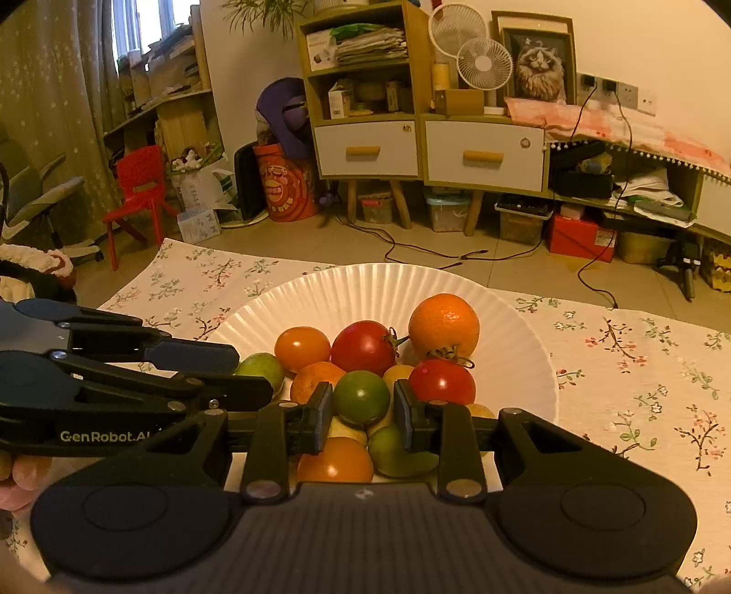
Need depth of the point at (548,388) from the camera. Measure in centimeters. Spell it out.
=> fifteen centimetres
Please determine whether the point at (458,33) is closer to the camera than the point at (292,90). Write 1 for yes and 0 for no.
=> 1
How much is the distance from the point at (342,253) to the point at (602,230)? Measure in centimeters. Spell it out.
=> eighty-four centimetres
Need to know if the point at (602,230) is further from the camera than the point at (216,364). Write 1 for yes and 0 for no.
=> 1
